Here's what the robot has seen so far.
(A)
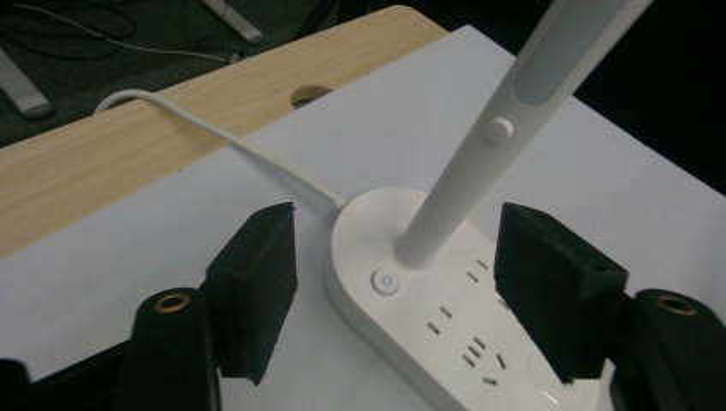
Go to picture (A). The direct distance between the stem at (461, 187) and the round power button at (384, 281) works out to 7.5 centimetres.
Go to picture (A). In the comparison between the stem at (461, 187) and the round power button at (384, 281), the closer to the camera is the stem.
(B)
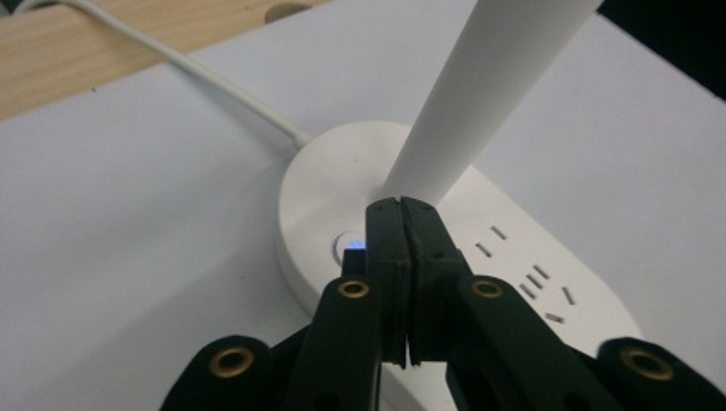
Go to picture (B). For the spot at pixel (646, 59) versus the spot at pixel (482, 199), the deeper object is the spot at pixel (646, 59).
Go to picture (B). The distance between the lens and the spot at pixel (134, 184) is 17.0 centimetres.
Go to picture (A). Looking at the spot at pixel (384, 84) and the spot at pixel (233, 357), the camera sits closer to the spot at pixel (233, 357).
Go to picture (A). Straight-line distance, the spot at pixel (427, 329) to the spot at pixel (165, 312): 16.1 centimetres.
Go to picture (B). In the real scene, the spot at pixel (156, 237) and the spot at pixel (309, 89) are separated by 11.8 centimetres, point to point.
